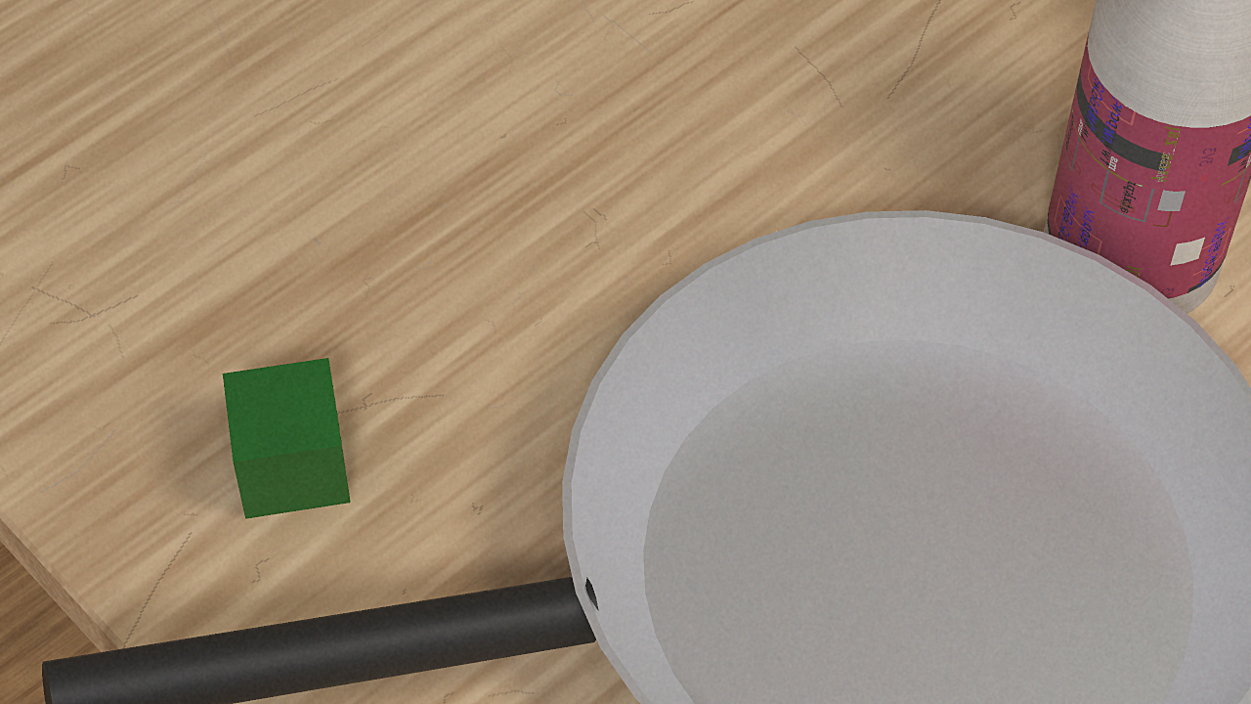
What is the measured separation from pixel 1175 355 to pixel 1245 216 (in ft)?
0.340

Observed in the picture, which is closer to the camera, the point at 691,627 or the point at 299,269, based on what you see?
the point at 691,627

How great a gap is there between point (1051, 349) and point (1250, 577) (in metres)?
0.116

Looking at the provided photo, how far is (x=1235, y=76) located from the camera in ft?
2.729

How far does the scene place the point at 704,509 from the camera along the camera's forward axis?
0.889 m

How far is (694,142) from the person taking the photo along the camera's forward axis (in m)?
0.987

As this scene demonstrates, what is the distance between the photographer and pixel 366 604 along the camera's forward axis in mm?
871

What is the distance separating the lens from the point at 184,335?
0.934 metres

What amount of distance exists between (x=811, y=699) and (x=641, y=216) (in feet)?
0.689

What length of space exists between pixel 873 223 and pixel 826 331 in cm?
4.3

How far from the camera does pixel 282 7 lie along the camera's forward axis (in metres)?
1.025

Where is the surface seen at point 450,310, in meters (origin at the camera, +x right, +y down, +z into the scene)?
(-0.064, -0.015, 0.941)

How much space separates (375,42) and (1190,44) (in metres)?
0.337

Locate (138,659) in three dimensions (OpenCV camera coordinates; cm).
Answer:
(-14.7, 9.3, 78.0)

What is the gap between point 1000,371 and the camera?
92.2cm

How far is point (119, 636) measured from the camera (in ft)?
2.835

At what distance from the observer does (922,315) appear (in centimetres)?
92.6

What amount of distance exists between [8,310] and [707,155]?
0.265 m

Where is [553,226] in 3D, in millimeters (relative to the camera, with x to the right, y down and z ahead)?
(-27, -47, 963)

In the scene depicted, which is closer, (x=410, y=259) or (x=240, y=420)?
(x=240, y=420)
